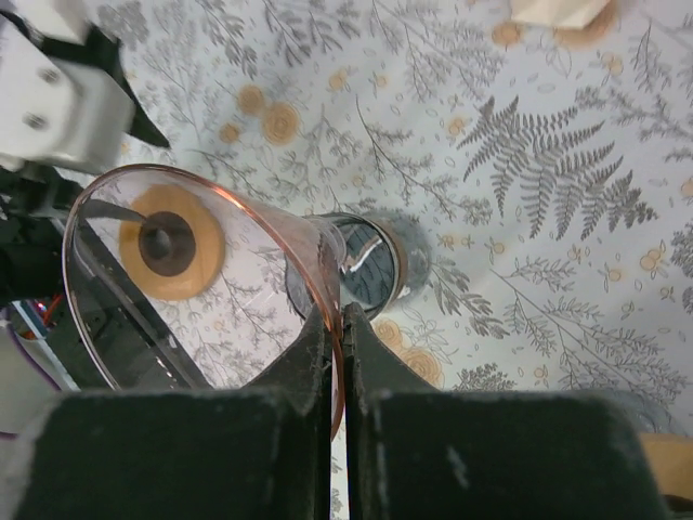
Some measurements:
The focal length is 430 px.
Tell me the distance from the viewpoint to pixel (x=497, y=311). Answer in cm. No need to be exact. I'd say 35 centimeters.
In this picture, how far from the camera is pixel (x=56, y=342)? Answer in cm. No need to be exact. 49 centimeters from the camera.
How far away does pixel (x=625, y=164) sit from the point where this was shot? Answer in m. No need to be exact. Estimated at 0.32 meters.
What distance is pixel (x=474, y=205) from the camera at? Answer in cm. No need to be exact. Maybe 36 centimeters.
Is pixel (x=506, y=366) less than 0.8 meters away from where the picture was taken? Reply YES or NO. YES.
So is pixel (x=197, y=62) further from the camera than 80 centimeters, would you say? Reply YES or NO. NO.
